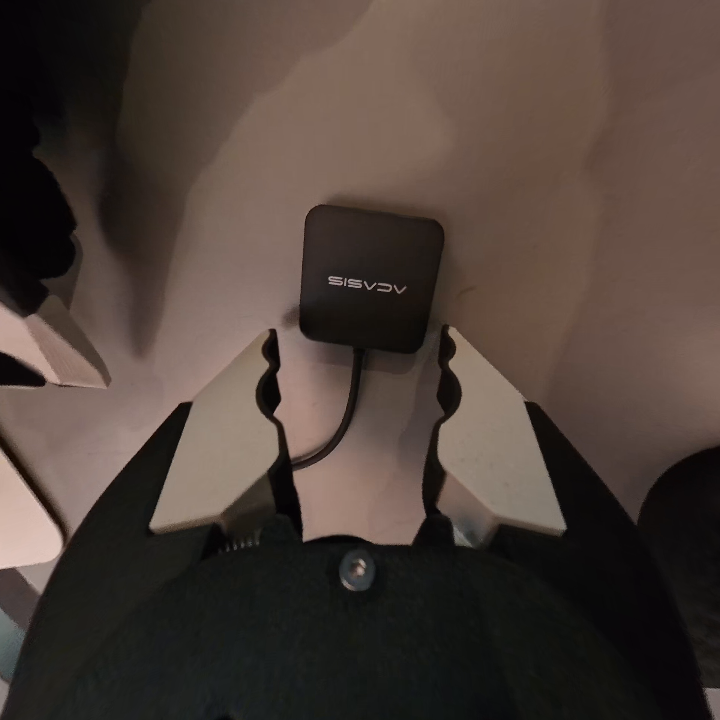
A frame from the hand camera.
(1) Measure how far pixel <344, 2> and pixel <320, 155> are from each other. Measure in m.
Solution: Approximately 0.052 m
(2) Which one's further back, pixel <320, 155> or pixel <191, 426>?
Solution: Pixel <320, 155>
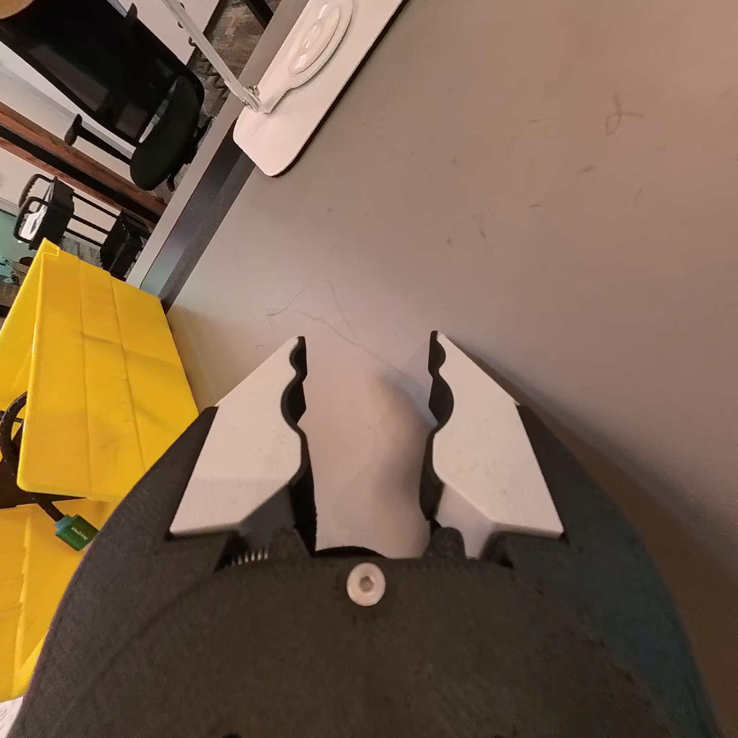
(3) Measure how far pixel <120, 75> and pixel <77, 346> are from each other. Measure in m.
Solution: Approximately 2.154 m
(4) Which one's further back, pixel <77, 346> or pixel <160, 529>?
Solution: Pixel <77, 346>
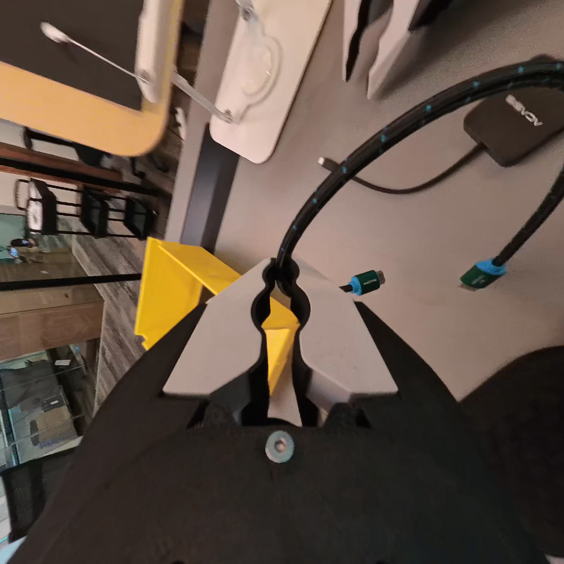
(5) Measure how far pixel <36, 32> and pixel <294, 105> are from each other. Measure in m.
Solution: Approximately 0.271 m
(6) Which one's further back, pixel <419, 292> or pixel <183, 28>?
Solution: Pixel <183, 28>
